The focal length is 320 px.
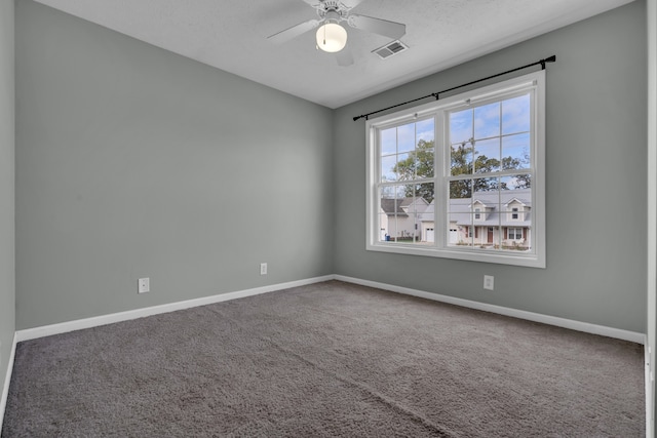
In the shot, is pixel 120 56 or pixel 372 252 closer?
pixel 120 56

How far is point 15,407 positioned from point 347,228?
363cm

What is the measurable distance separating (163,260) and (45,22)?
2.10 meters

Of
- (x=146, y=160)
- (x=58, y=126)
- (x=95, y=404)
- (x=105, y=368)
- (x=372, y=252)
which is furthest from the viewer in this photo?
(x=372, y=252)

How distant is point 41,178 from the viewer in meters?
2.44

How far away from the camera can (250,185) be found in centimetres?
382

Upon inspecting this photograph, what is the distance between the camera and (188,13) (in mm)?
2568

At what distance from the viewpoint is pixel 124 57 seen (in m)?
2.85

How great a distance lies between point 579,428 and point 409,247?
8.21 feet

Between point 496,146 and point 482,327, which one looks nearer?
point 482,327

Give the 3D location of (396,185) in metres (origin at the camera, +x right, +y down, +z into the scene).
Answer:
(0.88, -0.44, 4.11)

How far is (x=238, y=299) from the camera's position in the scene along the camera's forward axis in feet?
11.8

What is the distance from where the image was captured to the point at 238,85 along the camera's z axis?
12.1 ft

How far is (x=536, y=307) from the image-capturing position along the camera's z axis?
288 centimetres

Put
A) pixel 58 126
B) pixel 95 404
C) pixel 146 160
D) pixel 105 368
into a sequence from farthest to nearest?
pixel 146 160, pixel 58 126, pixel 105 368, pixel 95 404

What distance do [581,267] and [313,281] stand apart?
3.00 m

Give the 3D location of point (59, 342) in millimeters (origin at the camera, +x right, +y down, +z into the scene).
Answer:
(-1972, 901, 2334)

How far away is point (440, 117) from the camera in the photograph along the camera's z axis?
3.60 m

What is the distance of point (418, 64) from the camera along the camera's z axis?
3.41 m

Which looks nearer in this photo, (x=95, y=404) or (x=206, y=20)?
(x=95, y=404)

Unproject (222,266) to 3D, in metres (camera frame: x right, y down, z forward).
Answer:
(-1.18, 0.52, 3.54)

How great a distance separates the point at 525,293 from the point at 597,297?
1.71 ft

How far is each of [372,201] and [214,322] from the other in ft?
8.13
